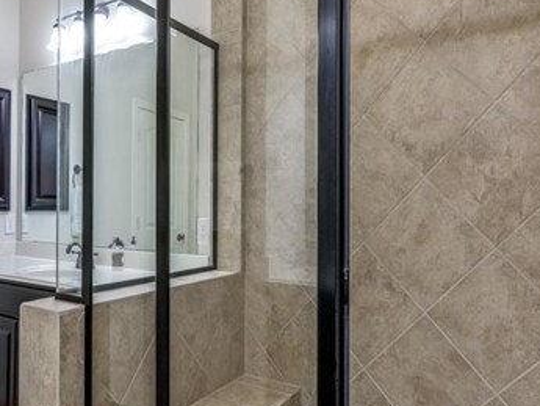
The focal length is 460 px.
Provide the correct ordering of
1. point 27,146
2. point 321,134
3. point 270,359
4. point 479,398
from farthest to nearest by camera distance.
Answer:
1. point 27,146
2. point 479,398
3. point 270,359
4. point 321,134

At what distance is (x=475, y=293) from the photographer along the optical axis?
162cm

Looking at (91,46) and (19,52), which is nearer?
(91,46)

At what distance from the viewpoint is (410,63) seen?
170cm

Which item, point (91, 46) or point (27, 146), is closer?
point (91, 46)

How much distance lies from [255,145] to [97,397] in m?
0.88

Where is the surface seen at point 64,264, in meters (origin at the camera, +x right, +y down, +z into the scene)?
(-0.66, 0.20, 1.43)

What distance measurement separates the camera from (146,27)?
1.33 m

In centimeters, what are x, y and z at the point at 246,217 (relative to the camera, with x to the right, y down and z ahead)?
(-7, 4, 134)

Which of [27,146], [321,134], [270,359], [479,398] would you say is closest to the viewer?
[321,134]

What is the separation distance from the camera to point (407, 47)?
171 cm

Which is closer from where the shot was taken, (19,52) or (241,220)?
(241,220)

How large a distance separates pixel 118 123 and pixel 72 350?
69 centimetres

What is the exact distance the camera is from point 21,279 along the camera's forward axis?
6.39ft

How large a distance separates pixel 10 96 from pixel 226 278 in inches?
86.8

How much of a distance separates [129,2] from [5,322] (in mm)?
1523

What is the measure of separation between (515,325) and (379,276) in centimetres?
43

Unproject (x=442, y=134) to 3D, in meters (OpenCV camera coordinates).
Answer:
(0.57, -0.23, 1.66)

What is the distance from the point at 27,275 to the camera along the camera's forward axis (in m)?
2.12

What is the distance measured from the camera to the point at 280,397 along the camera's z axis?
125 cm

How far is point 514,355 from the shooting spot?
1.56m

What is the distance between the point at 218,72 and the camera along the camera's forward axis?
4.85 ft

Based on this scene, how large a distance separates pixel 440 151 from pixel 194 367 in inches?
42.6
